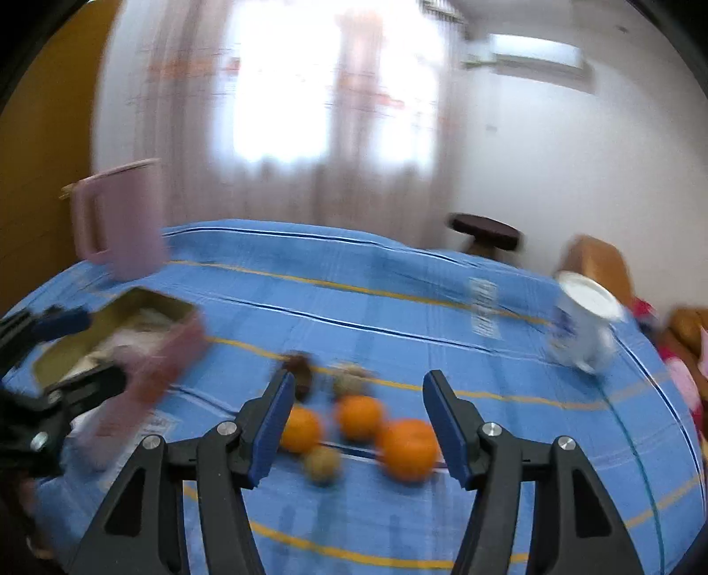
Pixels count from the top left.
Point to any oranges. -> (359,416)
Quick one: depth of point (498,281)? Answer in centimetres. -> Approximately 36.0 cm
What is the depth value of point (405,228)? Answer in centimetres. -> Approximately 205.1 cm
